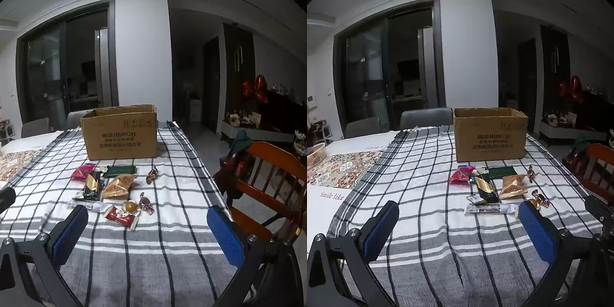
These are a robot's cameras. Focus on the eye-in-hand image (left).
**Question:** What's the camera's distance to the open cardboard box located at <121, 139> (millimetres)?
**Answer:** around 433 millimetres

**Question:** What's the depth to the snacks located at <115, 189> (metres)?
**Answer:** around 0.301 metres

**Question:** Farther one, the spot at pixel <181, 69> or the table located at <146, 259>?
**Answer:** the spot at pixel <181, 69>

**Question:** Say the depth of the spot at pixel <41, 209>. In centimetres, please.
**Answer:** around 25.6 centimetres

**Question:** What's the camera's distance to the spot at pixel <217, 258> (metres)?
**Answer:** around 0.172 metres

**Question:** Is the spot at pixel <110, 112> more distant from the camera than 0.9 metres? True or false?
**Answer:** false

